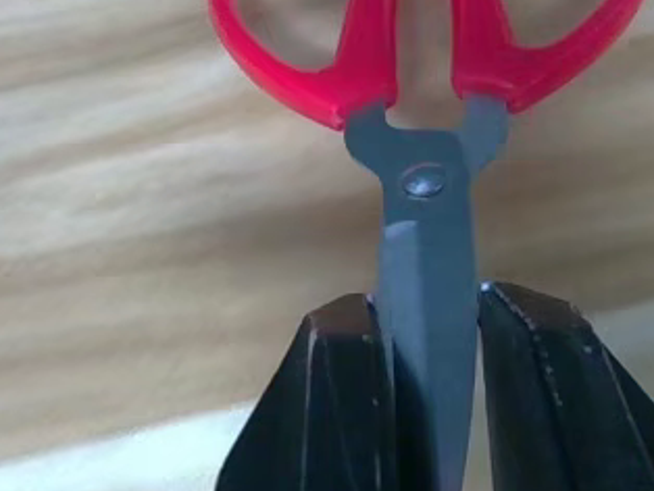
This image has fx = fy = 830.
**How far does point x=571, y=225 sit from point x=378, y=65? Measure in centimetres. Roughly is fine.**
~5 cm

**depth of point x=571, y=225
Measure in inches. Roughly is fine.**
~6 in

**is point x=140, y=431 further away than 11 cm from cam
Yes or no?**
Yes

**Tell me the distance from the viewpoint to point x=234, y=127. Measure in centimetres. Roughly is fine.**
~18 cm

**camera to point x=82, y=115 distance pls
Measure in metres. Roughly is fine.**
~0.18 m

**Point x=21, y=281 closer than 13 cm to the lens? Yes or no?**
No

